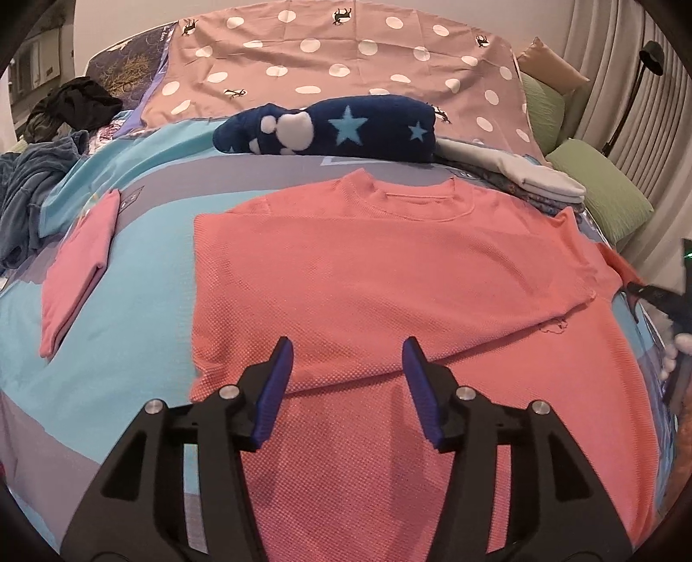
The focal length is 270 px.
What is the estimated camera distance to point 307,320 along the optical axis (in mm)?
151

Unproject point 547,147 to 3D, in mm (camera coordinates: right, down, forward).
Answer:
(970, -609, 895)

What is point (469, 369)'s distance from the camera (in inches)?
5.59

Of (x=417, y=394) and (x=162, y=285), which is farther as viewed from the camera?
(x=162, y=285)

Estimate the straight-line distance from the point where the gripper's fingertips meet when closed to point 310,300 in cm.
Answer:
4.1

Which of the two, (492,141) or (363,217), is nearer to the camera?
(363,217)

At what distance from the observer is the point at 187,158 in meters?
0.37

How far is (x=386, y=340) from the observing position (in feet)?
0.49

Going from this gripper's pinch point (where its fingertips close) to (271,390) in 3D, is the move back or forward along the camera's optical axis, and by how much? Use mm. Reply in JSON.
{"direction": "back", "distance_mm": 48}

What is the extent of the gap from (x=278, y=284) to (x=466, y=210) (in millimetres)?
204

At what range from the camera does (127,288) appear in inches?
6.41

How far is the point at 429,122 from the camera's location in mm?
304

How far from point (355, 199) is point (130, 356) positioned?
223 millimetres

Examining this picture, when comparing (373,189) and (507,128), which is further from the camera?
(507,128)

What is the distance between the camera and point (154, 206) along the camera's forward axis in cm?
24.0

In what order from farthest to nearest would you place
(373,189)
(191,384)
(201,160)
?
(201,160)
(373,189)
(191,384)

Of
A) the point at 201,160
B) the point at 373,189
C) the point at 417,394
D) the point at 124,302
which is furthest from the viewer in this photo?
the point at 201,160

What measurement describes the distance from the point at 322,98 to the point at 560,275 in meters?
0.64

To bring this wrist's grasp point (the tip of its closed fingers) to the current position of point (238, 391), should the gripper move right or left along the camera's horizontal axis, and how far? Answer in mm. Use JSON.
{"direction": "left", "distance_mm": 34}

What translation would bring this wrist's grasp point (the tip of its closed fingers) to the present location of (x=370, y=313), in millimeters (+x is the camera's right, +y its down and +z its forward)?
(15, -11, 30)

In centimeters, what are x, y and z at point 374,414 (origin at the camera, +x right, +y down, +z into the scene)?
(1.4, 7.1, 12.0)

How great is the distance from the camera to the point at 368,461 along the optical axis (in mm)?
103

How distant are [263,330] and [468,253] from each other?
174 millimetres

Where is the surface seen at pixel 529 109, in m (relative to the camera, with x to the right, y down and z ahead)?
(0.810, -0.727, 0.788)

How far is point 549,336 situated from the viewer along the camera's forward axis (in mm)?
163

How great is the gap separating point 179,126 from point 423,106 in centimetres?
50.7

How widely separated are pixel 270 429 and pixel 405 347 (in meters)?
0.07
